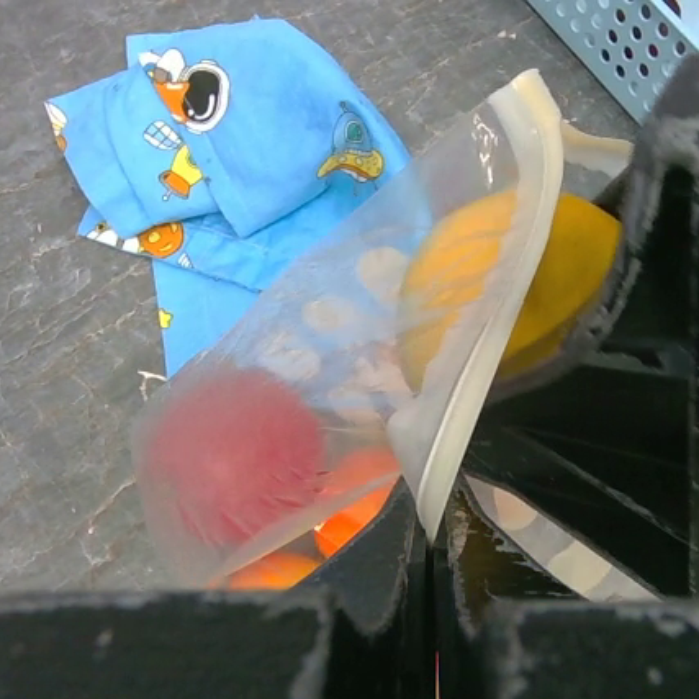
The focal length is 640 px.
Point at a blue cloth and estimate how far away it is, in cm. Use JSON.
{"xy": [233, 143], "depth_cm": 35.1}
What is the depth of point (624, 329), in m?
0.095
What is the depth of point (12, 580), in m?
0.315
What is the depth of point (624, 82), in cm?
40.5
